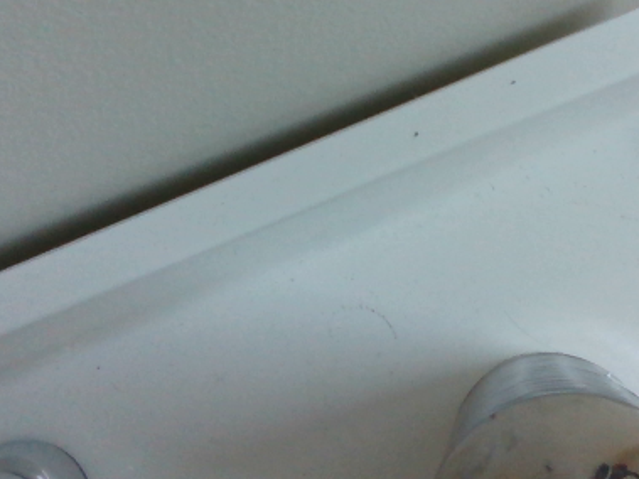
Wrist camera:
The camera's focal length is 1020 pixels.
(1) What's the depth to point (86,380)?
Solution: 0.346 metres
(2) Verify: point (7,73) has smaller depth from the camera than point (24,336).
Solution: Yes
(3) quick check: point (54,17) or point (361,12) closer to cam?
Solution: Point (54,17)
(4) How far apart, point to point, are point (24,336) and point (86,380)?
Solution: 0.045 metres
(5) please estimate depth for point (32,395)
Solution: 0.348 metres
